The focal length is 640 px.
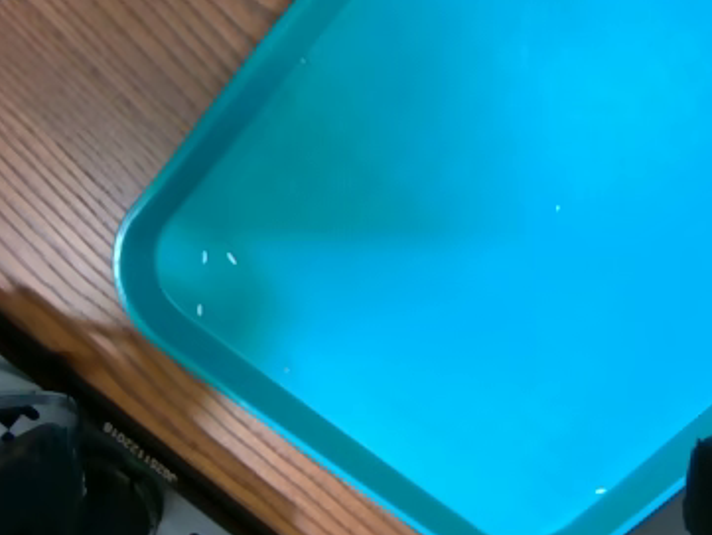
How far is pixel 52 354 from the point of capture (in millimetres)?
324

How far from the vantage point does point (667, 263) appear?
298 mm

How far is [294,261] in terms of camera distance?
301mm

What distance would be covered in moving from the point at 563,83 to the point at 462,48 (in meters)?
0.047

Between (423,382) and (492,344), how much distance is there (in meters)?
0.039

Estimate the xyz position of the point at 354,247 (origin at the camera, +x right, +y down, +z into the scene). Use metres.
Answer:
(-0.001, -0.009, 0.298)

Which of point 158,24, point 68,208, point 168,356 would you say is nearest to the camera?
point 158,24

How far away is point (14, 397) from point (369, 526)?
0.194 meters

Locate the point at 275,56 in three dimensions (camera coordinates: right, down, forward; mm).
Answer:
(-33, -86, 260)

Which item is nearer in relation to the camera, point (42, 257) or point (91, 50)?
point (91, 50)

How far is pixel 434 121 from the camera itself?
0.275 meters

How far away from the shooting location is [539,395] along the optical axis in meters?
0.326

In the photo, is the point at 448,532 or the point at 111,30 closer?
the point at 111,30

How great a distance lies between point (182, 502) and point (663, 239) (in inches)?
10.47

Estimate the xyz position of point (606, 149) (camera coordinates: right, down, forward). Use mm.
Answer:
(112, -53, 278)

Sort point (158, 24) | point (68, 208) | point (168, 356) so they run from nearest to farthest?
point (158, 24), point (68, 208), point (168, 356)

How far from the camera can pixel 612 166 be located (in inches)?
11.07

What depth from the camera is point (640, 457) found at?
340 mm

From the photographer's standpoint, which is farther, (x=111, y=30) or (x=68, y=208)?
(x=68, y=208)

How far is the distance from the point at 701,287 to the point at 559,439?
0.347 feet

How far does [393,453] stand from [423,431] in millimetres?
20

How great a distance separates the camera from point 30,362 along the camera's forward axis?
0.303 meters

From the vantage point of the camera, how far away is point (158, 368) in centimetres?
32.6
